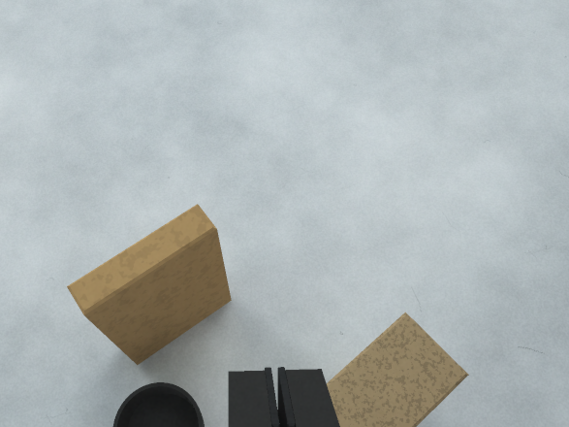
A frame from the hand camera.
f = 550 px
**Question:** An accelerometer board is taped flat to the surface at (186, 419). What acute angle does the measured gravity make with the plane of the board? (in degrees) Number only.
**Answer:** 90

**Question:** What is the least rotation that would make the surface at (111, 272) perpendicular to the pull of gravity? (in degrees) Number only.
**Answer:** 0

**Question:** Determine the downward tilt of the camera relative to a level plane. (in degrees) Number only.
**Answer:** 63

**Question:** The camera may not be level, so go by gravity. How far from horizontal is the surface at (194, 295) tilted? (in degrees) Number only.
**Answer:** 90

